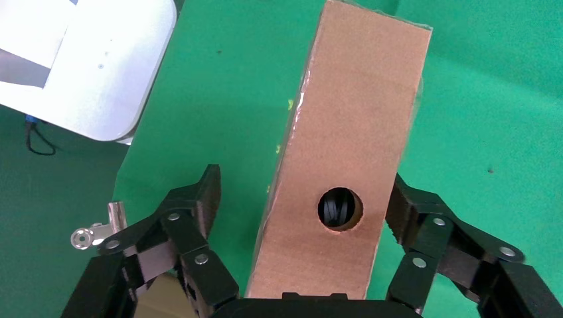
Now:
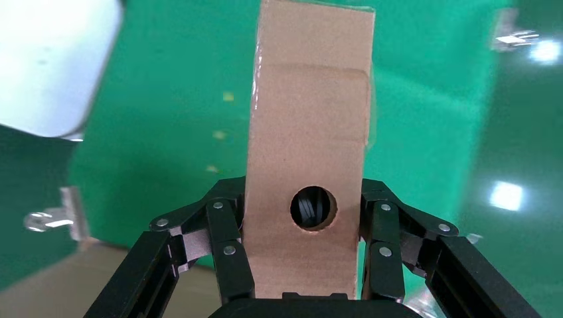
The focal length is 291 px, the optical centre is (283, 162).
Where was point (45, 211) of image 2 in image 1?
[90, 228]
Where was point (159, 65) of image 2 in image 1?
[216, 69]
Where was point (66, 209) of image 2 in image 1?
[111, 224]
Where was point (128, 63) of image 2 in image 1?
[184, 67]
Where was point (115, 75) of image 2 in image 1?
[169, 79]
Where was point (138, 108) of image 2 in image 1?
[191, 116]
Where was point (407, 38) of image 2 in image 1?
[518, 37]
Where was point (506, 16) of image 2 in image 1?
out of view
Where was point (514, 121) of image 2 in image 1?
out of view
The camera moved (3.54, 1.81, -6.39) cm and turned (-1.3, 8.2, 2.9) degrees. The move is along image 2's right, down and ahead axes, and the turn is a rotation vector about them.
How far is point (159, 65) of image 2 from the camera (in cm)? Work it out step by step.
In image 1: (216, 69)
Lens distortion: small
Corrected for the turn = (216, 69) rotated by (1.3, -8.2, -2.9) degrees = (164, 62)
Disparity in x = 164 - 159 = 5 px, too small to triangulate
Estimated depth ≈ 43.1 cm
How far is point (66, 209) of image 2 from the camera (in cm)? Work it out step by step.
In image 1: (111, 224)
Lens distortion: small
Corrected for the turn = (111, 224) rotated by (1.3, -8.2, -2.9) degrees = (54, 234)
Disparity in y = 234 - 209 = 25 px
Pixels from centre = 234 - 162 = 72 px
Depth = (focal length · move down - pixels from centre · move ahead) / disparity = (291 · 1.81 - 72 · (-6.39)) / 25 = (526.71 - (-460.08)) / 25 = 986.79 / 25 = 39.5 cm
